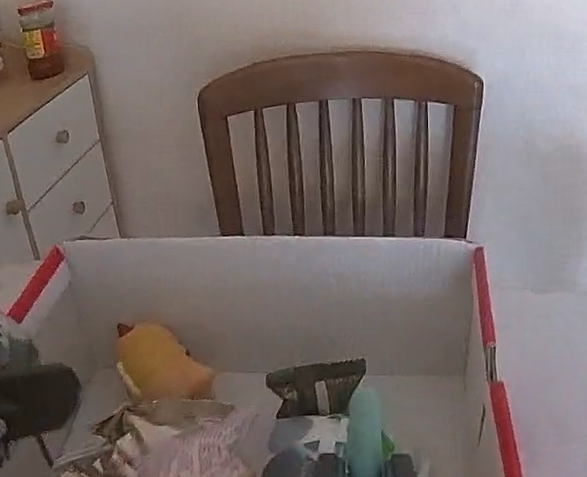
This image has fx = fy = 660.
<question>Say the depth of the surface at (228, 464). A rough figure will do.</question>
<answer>30 centimetres, roughly.</answer>
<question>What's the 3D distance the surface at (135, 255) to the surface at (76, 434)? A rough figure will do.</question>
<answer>Close to 13 centimetres.</answer>
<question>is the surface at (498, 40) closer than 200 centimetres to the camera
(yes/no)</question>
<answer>Yes</answer>
